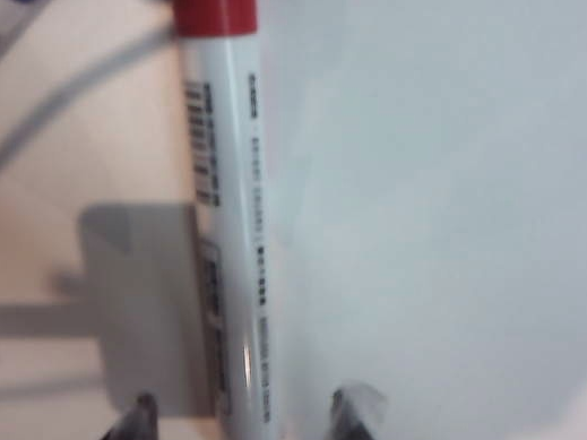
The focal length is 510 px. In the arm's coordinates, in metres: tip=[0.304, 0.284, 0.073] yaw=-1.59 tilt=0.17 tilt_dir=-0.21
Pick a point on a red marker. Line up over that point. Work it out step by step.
Red marker: pixel (232, 209)
Going straight down, the gripper lands at: (253, 316)
Offset right in the image: about -0.004 m
Offset up in the image: about 0.026 m
Image right, in the arm's axes = (cos(yaw), sin(yaw)) = (cos(-1.59), sin(-1.59)) = (-0.019, -1.000)
Image up, in the arm's axes = (-sin(yaw), cos(yaw)) = (1.000, -0.019)
Move = offset right * image right + offset up * image up = -0.004 * (-0.019, -1.000) + 0.026 * (1.000, -0.019) = (0.026, 0.004) m
Target = tip + move = (0.304, 0.284) + (0.026, 0.004) = (0.330, 0.288) m
Distance to move = sqrt(0.026^2 + 0.004^2) = 0.026 m
Lined up to begin with (within 0.02 m)? 0.026 >= 0.02, so no
